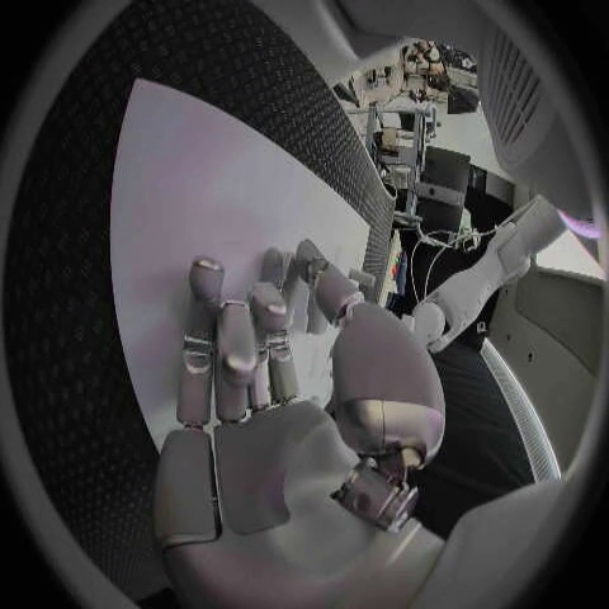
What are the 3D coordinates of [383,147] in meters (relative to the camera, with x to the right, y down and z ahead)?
(0.567, -0.842, 0.891)

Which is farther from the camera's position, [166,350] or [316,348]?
[316,348]

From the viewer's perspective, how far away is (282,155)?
0.377ft

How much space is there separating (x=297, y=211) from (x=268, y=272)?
52mm

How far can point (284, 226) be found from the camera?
0.447ft

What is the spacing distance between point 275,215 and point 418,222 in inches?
44.95

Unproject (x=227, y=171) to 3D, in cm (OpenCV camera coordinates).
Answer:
(-4.4, -6.4, 8.6)

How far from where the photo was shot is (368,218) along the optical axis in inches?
12.76

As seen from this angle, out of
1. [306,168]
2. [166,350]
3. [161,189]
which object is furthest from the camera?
[306,168]

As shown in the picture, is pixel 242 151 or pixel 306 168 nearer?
pixel 242 151

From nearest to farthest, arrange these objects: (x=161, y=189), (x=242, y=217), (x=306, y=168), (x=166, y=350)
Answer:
(x=161, y=189)
(x=166, y=350)
(x=242, y=217)
(x=306, y=168)

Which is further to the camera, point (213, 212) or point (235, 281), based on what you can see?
point (235, 281)

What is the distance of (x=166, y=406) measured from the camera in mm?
86

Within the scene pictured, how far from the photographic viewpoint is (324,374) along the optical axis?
1.050ft

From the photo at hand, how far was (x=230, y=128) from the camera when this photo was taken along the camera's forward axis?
78mm

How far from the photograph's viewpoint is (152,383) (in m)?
0.08

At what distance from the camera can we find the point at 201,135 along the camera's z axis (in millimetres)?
66

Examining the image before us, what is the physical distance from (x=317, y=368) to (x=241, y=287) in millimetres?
205

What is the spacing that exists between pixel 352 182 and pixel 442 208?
3.536ft

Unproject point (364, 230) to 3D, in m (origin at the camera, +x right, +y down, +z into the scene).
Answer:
(0.126, -0.113, 0.306)

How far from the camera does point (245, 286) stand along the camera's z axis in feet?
0.39

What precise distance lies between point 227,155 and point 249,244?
0.05 meters

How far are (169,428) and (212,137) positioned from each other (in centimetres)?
15.5
